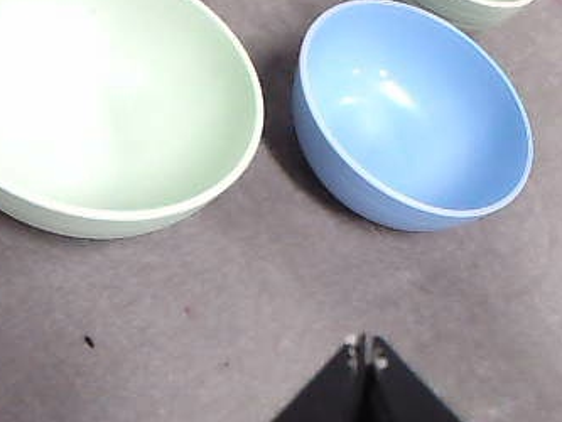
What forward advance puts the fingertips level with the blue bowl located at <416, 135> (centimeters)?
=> 32 cm
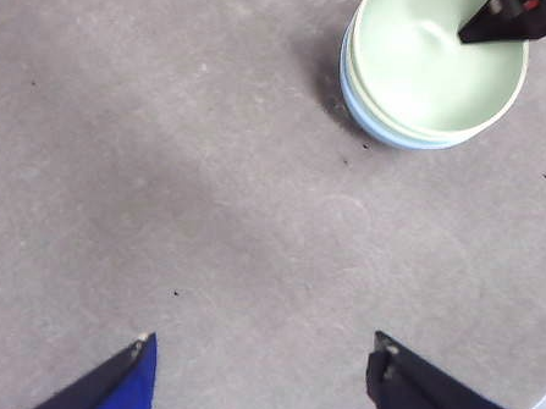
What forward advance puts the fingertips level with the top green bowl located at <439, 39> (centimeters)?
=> 38 cm
